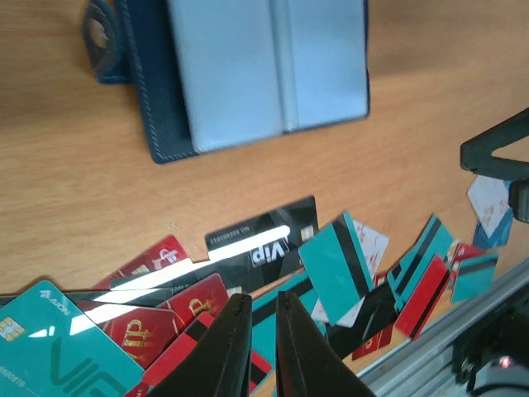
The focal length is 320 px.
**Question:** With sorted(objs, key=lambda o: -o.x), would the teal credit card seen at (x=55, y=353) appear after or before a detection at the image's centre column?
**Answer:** after

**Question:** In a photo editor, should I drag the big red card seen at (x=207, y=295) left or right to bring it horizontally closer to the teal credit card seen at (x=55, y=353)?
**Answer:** left

